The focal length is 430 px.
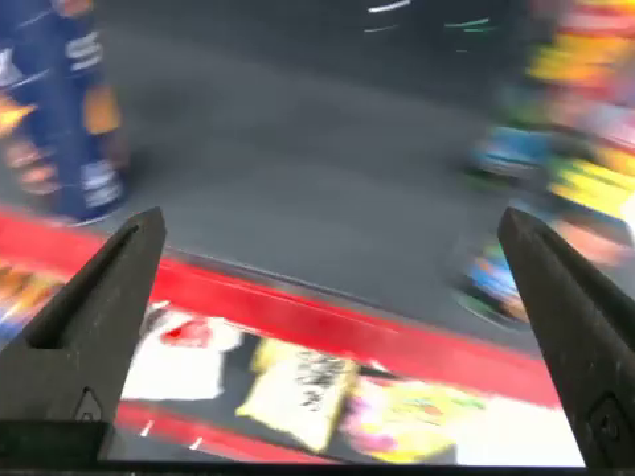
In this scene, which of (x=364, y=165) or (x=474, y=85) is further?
(x=474, y=85)

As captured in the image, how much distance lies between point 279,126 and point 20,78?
0.831ft

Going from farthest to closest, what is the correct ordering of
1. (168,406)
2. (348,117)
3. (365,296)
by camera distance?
(168,406), (348,117), (365,296)

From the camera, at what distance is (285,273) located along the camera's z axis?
0.307 meters

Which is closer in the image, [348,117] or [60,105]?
[60,105]

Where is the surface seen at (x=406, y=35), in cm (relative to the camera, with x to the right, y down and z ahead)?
(9.4, -21.4, 46.3)

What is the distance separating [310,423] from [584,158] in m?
0.539

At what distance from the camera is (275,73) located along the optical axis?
1.619ft

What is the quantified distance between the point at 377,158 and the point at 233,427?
450 mm

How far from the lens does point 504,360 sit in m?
0.298

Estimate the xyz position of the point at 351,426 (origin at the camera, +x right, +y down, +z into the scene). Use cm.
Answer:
(4.7, 26.3, 60.9)

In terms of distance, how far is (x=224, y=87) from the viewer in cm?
45.9

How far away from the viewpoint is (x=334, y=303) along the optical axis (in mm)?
298

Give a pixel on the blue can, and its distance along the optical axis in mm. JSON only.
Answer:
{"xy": [46, 113], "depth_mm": 219}

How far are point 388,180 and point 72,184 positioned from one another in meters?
0.255

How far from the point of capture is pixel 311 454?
62.8 cm

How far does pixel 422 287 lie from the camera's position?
0.320 meters

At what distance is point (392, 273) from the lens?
324mm
